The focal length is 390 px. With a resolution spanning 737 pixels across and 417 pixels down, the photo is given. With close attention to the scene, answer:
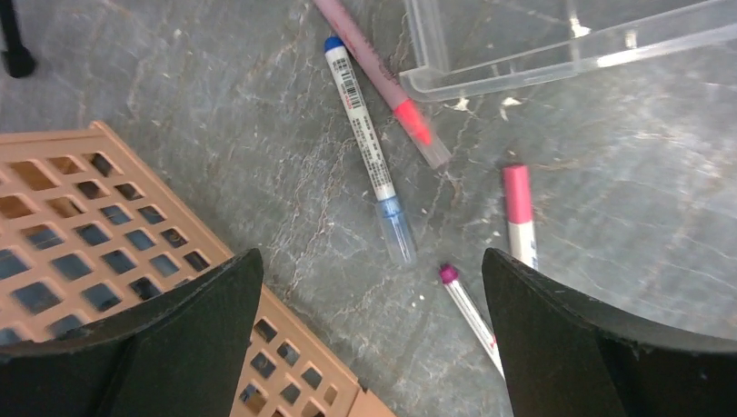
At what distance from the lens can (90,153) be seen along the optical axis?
0.250m

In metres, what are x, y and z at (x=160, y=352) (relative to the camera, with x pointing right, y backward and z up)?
(-0.042, -0.080, -0.029)

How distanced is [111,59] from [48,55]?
2.06 inches

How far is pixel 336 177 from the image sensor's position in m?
0.239

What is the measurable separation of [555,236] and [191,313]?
18.9cm

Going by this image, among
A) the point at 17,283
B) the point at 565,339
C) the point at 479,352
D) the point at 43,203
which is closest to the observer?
the point at 565,339

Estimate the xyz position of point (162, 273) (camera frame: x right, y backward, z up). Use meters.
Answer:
(-0.117, -0.224, -0.037)

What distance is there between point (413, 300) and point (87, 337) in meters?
0.194

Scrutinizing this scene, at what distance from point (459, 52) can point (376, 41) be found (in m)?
0.045

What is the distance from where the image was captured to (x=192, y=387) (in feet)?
0.305

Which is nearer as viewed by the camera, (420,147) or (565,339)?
(565,339)

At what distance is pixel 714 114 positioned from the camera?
0.591 ft

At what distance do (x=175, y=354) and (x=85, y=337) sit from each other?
0.019 m

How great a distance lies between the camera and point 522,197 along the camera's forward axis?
0.670 feet

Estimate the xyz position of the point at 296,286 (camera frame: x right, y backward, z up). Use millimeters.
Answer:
(-48, -266, -53)

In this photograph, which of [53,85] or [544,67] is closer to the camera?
[544,67]

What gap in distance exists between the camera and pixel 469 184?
21.9 cm

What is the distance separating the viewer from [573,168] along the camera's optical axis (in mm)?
203

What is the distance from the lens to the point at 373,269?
24.8 centimetres

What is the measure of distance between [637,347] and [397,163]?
0.175 metres

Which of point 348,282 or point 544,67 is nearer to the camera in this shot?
point 544,67

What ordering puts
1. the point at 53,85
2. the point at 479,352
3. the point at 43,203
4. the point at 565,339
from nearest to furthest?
the point at 565,339 → the point at 43,203 → the point at 479,352 → the point at 53,85

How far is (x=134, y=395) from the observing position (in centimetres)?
7.1
